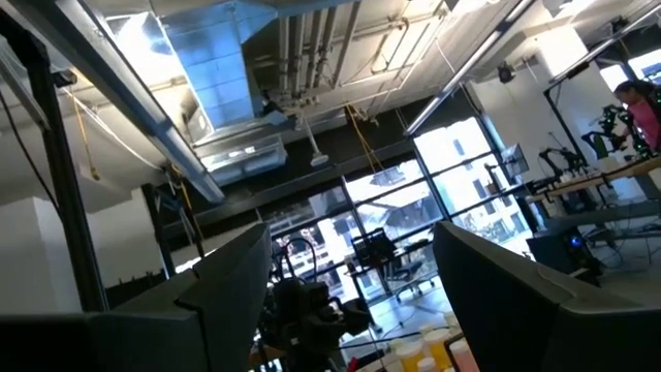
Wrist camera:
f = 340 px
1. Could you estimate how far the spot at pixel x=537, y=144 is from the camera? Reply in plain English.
That's 424 centimetres.
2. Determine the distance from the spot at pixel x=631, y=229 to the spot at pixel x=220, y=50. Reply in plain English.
It's about 389 centimetres.
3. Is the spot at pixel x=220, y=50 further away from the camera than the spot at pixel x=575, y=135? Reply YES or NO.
NO
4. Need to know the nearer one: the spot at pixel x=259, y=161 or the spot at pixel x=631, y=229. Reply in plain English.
The spot at pixel x=631, y=229 is the nearer one.
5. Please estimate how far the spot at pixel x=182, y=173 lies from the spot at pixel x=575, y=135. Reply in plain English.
roughly 431 centimetres
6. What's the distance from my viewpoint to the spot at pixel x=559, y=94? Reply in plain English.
Close to 388 centimetres.
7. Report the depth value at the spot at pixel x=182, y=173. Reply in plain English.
The spot at pixel x=182, y=173 sits about 352 centimetres away.
